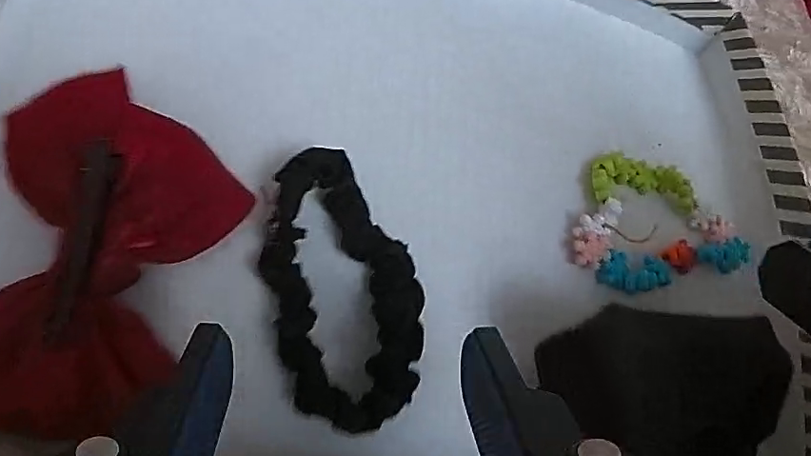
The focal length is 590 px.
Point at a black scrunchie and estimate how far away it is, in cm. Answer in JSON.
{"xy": [322, 170], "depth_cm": 17.1}
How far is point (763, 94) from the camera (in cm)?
22.1
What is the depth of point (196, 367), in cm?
9.9
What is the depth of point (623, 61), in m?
0.24
